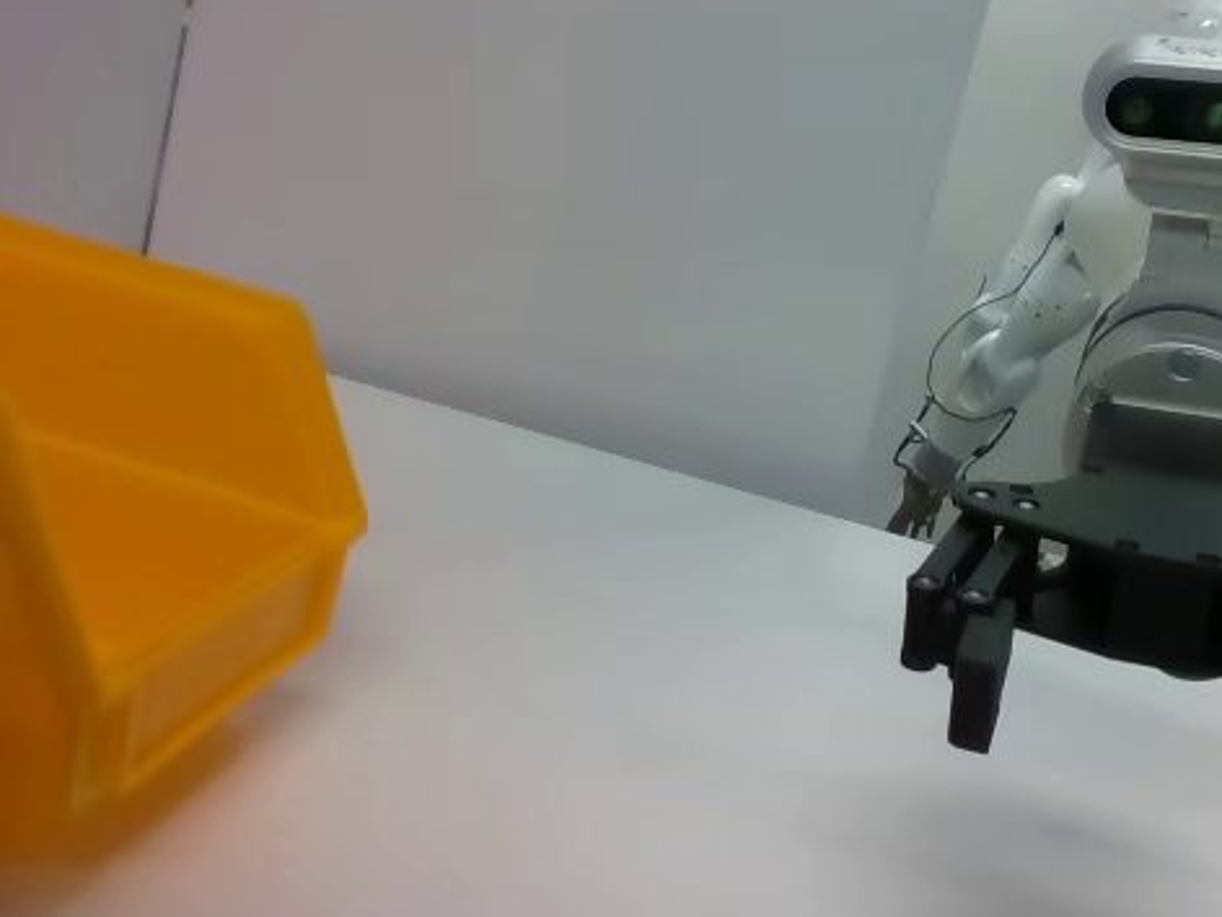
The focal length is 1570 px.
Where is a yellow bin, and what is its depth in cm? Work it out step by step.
Pixel: (135, 566)
Opposite edges: (160, 265), (160, 801)
Size in the image = 801 - 265 = 536 px
Actual size ≈ 15.3 cm
Depth = focal length × actual size / size in the image = 1570 × 15.3 / 536 = 44.8 cm
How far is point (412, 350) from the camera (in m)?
0.836
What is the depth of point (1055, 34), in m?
2.474
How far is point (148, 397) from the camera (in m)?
0.473
